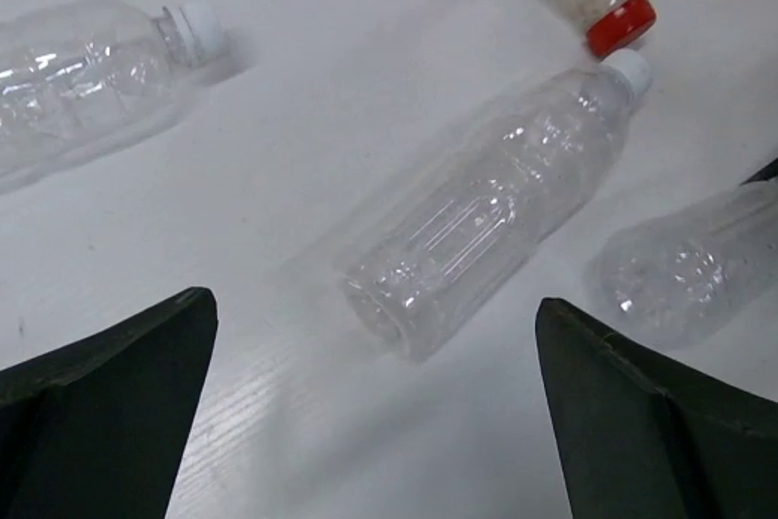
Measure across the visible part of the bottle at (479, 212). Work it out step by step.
True size ≈ 21.2 cm
Opposite edges: (366, 326), (637, 54)
Size in the image = sqrt((637 - 366)^2 + (326 - 54)^2) = 384 px
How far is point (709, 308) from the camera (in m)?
0.34
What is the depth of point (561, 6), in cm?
38.8
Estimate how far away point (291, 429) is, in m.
0.29
